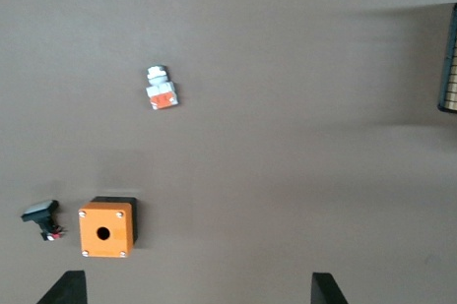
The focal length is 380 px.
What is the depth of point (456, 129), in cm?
58.4
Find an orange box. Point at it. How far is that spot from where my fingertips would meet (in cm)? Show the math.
Where the fingertips would meet: pixel (198, 294), depth ≈ 16.4 cm
Orange box: pixel (108, 226), depth ≈ 57.7 cm
Ahead = object depth - fingertip depth = 57.7 - 16.4 = 41.3 cm
Right of the fingertips ≈ -16.2 cm
Down from the fingertips ≈ 5.4 cm
Straight-line distance = sqrt(ahead^2 + right^2 + down^2) = sqrt(41.3^2 + (-16.2)^2 + 5.4^2) = 44.7 cm
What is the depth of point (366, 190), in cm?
60.9
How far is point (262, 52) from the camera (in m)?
0.58
